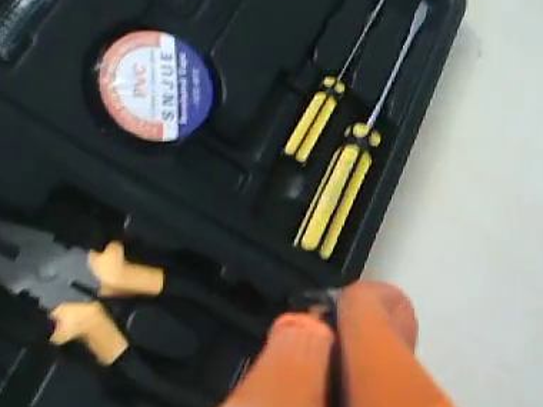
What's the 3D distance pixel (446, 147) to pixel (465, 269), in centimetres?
The real-world distance between pixel (446, 147) and pixel (465, 269) is approximately 7.3cm.
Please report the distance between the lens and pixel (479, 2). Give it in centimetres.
The depth of pixel (479, 2) is 45.5cm.
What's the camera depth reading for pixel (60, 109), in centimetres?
From the viewpoint of this photo, pixel (60, 109) is 29.5cm away.
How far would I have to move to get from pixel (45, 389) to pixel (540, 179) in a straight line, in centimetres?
Straight-line distance, pixel (45, 389) to pixel (540, 179): 32.2cm.
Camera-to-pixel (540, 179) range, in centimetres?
Relative to the camera, pixel (540, 179) sits at a depth of 44.9cm.
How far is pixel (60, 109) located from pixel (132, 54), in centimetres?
Between pixel (60, 109) and pixel (132, 54), the distance is 3.9cm.
